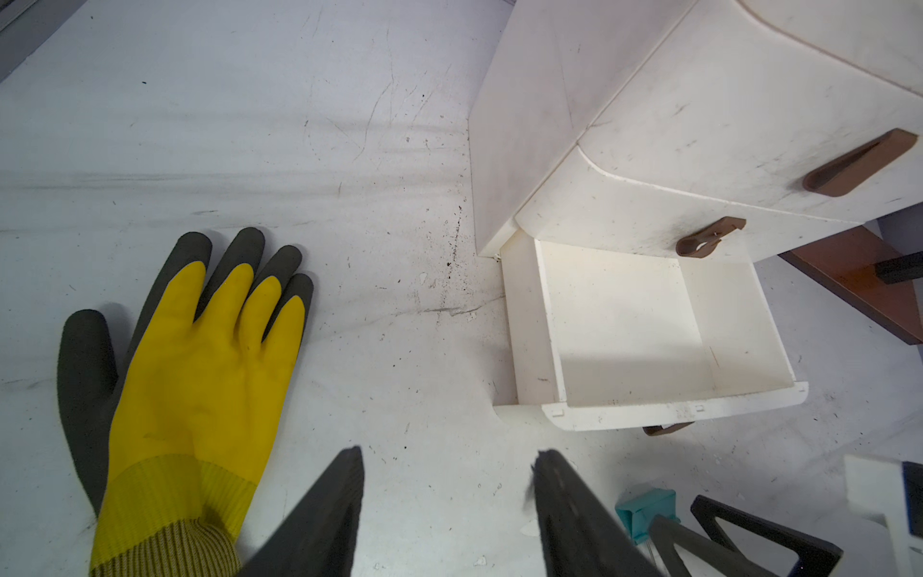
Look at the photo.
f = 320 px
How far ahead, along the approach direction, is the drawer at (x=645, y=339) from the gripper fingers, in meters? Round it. 0.22 m
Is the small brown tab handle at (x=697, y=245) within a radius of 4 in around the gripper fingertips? no
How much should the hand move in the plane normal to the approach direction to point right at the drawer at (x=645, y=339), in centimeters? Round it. 20 cm right; 12 cm down
